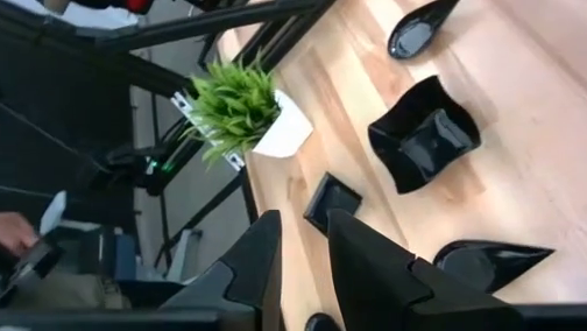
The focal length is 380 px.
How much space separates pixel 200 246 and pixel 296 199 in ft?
5.80

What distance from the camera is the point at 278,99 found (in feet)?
1.46

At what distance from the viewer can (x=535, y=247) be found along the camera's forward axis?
0.916 ft

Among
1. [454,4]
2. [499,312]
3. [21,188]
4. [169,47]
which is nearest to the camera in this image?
[499,312]

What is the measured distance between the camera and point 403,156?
1.202 feet

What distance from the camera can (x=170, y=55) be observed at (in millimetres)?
2917

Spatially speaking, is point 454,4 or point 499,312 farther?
point 454,4

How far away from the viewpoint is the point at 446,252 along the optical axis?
0.34 meters

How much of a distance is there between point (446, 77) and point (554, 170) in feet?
0.43

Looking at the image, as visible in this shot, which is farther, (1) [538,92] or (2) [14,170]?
(2) [14,170]

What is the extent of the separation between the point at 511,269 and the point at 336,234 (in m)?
0.25

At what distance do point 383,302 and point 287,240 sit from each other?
16.57 inches

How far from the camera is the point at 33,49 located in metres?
0.45

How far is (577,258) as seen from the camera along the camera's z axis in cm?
27.5

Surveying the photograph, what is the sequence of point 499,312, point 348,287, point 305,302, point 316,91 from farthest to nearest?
point 316,91 → point 305,302 → point 348,287 → point 499,312

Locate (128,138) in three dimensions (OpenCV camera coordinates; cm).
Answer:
(-142.8, -23.8, 321.0)

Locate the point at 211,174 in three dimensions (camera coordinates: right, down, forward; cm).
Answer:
(-48.9, 5.1, 223.1)

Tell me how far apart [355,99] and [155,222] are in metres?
2.46

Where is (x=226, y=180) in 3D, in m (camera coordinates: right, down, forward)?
(-0.374, 0.080, 2.099)

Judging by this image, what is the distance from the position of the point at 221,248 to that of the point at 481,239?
1.77 m

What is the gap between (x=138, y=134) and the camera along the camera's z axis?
325.6 cm

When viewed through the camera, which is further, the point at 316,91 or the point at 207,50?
the point at 207,50

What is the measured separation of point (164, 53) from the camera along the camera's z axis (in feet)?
9.95
